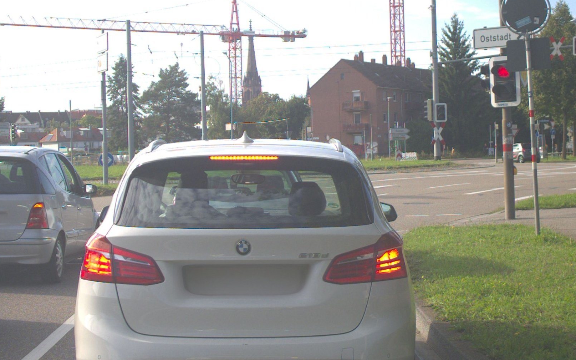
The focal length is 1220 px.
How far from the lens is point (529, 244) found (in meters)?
16.6

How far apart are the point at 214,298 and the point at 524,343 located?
308 cm

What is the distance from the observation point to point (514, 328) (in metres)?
9.18

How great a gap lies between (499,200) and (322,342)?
26160 millimetres

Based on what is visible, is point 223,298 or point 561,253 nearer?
point 223,298

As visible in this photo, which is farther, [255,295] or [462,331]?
[462,331]

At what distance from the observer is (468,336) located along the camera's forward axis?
29.9 ft

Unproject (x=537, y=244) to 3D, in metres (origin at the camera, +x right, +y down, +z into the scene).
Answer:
(3.37, 0.87, 16.55)

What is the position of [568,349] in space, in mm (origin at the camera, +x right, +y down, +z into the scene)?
(1820, 1093, 7970)

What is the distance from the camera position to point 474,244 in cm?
1654

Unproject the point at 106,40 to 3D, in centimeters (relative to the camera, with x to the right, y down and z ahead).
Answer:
(-578, -441, 3886)

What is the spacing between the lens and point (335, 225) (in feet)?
19.4

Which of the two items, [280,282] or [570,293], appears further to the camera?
[570,293]

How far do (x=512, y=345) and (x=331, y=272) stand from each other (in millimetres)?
2704

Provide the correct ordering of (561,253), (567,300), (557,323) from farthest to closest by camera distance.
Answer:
(561,253), (567,300), (557,323)

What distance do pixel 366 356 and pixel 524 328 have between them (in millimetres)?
3396

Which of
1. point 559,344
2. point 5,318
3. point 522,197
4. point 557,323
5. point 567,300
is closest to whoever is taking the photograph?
point 559,344

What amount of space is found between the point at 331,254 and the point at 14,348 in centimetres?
438

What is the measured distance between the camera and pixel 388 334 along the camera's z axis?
5895 millimetres

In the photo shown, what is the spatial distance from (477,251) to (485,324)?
5.87 m

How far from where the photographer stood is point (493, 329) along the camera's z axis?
359 inches

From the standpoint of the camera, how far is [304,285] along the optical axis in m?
5.93

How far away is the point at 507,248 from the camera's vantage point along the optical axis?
15.9 meters
